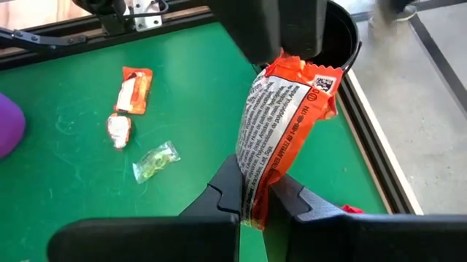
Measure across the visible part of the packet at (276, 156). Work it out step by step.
Actual size ≈ 6.2 cm
Opposite edges: (256, 227), (304, 62)
Size in the image = √((304 − 256)² + (227 − 62)²) = 172 px
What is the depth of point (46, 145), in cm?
40.0
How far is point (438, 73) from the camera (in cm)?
134.6
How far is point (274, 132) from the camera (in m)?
0.080
